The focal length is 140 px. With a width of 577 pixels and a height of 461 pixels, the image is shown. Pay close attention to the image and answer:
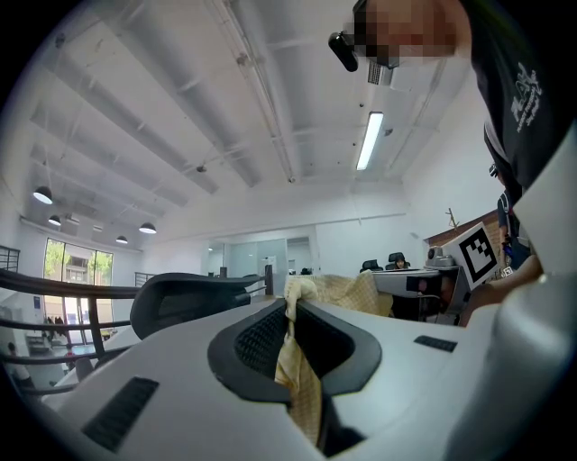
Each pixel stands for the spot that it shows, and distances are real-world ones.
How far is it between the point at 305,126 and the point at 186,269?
544.1cm

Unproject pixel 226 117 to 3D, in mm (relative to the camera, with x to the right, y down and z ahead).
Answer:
(-1109, -2060, 1890)

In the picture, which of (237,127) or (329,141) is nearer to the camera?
(237,127)

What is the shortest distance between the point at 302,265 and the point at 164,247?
18.871 ft

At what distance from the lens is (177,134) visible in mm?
1956

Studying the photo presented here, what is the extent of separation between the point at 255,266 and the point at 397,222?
5.176m

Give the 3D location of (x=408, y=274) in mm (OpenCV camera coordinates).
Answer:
(150, 53, 133)

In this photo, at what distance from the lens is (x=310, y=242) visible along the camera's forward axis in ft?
16.482

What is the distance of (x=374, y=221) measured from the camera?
121.42 inches

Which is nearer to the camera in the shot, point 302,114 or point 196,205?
point 302,114

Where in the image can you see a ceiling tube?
[370,140]

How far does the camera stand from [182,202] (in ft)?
13.561

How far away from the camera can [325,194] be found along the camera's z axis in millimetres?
3400

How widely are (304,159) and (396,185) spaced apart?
260.9 cm

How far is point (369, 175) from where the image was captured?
3.185m

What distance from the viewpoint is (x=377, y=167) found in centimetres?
289.8

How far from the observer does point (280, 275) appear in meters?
5.259

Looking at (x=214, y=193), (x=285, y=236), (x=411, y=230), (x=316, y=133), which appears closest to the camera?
(x=316, y=133)
